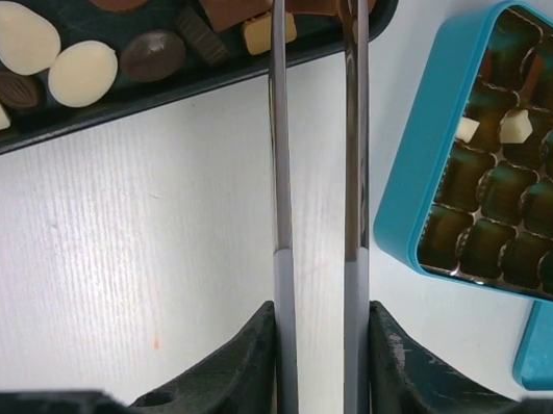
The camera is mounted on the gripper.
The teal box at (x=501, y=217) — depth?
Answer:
Maybe 13.2 in.
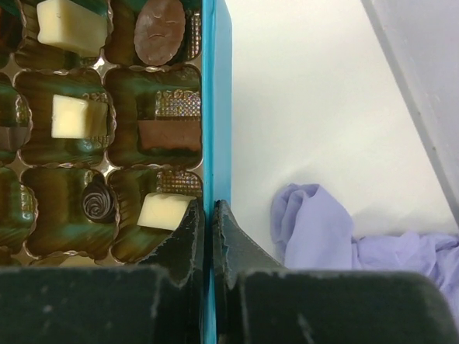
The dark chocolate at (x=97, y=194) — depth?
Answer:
Maybe 6.9 in.
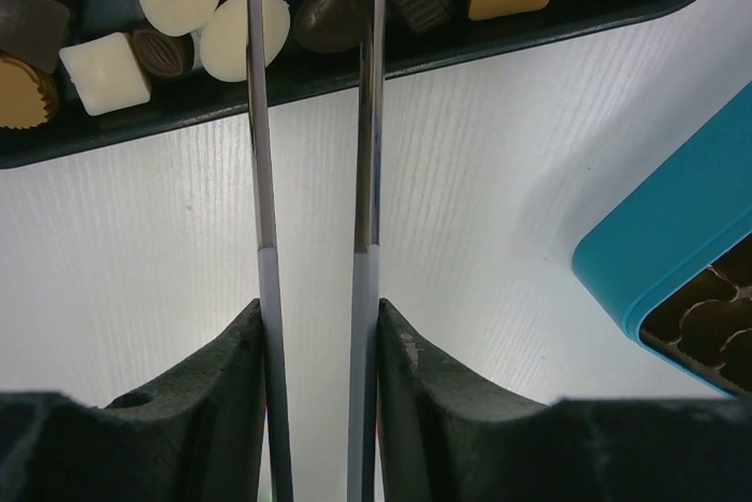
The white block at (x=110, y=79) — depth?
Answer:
Maybe 7.2 in.
